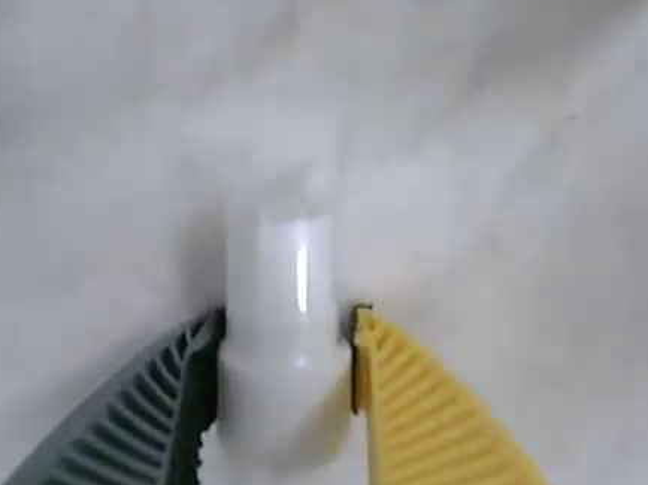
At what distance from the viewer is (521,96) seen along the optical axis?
0.443 feet

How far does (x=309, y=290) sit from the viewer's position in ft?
0.389

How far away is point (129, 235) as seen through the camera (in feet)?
0.443

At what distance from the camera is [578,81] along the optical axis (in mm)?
136

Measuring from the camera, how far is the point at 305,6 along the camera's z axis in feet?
0.421

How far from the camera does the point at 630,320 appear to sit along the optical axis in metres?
0.148

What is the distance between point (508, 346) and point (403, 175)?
4.4cm

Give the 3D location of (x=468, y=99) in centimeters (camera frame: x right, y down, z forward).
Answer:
(2.9, -2.8, 13.4)

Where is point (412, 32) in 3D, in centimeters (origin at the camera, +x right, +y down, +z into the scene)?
(1.7, -4.1, 13.1)

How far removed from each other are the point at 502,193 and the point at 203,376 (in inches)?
2.76

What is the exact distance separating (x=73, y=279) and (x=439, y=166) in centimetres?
7.8

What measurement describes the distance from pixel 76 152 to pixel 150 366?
0.046 m

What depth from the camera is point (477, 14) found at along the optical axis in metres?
0.132

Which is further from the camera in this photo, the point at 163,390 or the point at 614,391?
the point at 614,391

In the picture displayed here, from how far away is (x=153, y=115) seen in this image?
12.9 cm

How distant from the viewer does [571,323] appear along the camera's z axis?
5.77 inches

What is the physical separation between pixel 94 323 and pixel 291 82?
2.49 inches

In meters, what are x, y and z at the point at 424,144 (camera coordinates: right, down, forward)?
(0.020, -0.020, 0.135)
